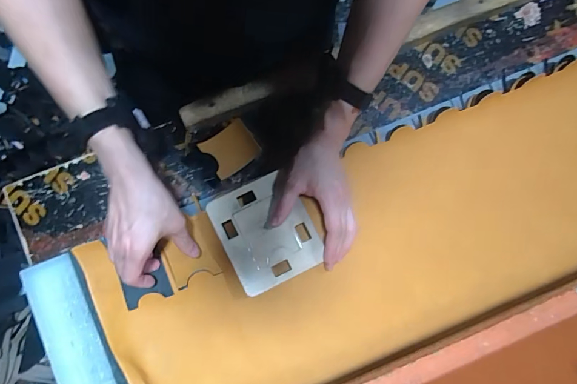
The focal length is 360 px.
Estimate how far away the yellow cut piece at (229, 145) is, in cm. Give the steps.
Opposite edges: (217, 174), (259, 145)
Actual size ≈ 7.9 cm
Apparent size = √((259 − 217)² + (174 − 145)²) = 51 px
Distance from the camera = focal length × actual size ÷ apparent size = 360 × 7.9 ÷ 51 = 55.8 cm
